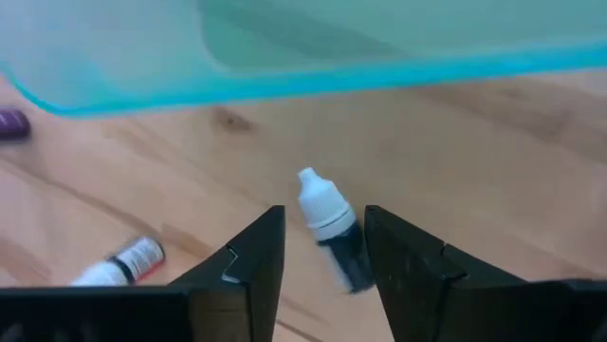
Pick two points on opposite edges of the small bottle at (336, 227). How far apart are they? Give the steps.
True size ≈ 1.7 cm
Edges: (316, 239), (355, 218)
Size in the image = √((355 − 316)² + (239 − 218)²) = 44 px
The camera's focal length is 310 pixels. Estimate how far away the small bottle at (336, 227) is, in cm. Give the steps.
Distance = focal length × true size ÷ size in the image = 310 × 1.7 ÷ 44 = 12.0 cm
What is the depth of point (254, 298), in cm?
6.0
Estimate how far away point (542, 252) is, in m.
0.111
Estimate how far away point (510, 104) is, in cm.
10.1
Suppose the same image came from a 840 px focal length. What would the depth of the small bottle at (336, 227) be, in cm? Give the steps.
Distance = focal length × true size ÷ size in the image = 840 × 1.7 ÷ 44 = 32.5 cm
